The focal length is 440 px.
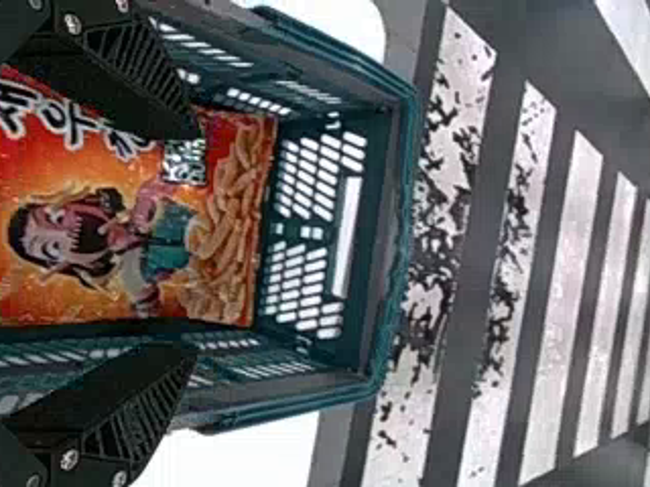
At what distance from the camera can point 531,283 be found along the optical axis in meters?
2.455

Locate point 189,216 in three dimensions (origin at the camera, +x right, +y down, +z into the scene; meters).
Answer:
(-0.093, -0.019, 0.312)

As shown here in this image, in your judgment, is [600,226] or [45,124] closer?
[45,124]

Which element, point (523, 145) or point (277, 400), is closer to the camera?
point (277, 400)

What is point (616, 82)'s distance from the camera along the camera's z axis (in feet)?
10.050

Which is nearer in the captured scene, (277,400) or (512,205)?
(277,400)

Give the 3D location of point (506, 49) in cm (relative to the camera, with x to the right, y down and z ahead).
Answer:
(87.0, -93.0, 204.3)

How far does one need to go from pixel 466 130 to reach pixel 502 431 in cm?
167.5

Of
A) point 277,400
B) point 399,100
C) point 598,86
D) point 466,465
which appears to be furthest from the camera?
point 598,86

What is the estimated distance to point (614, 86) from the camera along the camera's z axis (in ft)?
10.013

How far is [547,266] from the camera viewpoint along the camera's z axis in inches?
101.18

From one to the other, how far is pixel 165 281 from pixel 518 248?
7.599ft

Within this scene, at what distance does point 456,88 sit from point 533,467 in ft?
7.956

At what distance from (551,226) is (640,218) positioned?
6.434ft

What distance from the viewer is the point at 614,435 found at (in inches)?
154.04

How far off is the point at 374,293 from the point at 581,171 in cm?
304.6

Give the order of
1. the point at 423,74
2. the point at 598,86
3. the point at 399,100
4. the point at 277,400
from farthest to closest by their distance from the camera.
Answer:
the point at 598,86, the point at 423,74, the point at 399,100, the point at 277,400

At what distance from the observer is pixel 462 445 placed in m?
2.123

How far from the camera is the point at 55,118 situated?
26.0 cm

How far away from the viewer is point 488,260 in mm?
2118

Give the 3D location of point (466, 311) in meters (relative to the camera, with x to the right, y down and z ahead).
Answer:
(0.665, 0.320, 2.034)

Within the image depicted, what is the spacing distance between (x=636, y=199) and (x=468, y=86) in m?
2.777

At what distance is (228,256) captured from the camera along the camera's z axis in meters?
0.335
